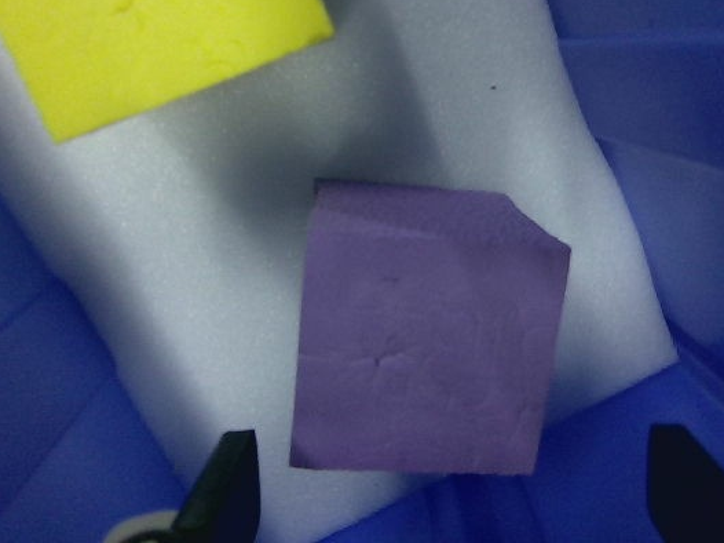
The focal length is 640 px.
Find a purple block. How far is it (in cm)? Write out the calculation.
Position in the image: (423, 331)
Endpoints: (301, 323), (555, 343)
Apparent size = √((555 − 301)² + (343 − 323)²) = 255 px
Real size ≈ 5.8 cm
Depth = focal length × real size ÷ apparent size = 640 × 5.8 ÷ 255 = 14.6 cm
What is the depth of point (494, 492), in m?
0.214
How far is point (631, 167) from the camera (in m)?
0.189
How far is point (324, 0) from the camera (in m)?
0.187
